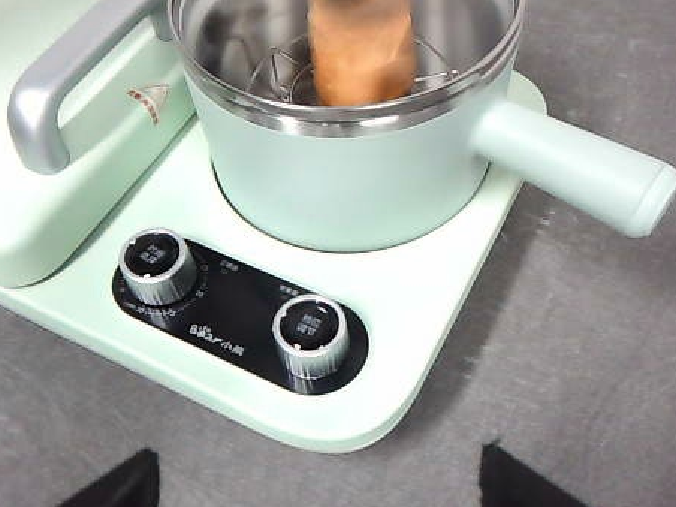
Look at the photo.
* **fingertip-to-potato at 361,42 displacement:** right by 1 inch; up by 3 inches; forward by 8 inches
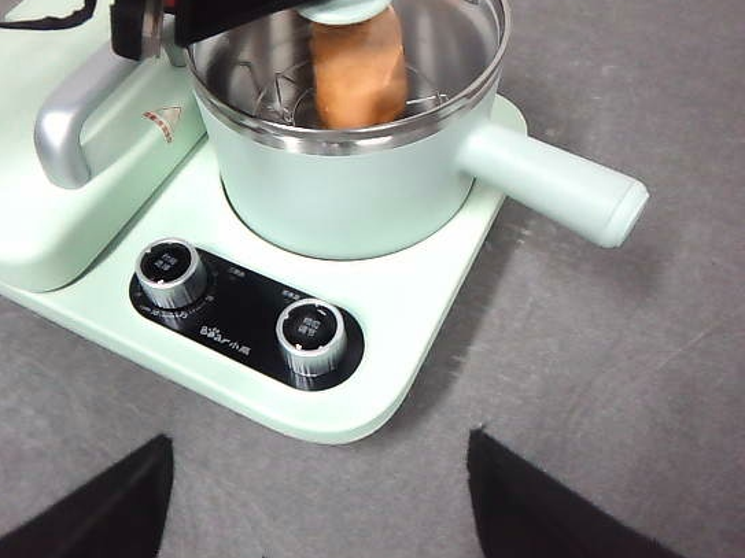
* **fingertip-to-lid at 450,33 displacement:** right by 3 inches; up by 3 inches; forward by 10 inches
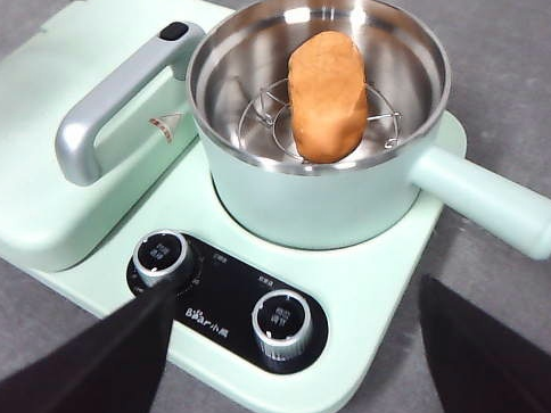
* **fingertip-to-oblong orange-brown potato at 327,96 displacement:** right by 1 inch; up by 0 inches; forward by 7 inches
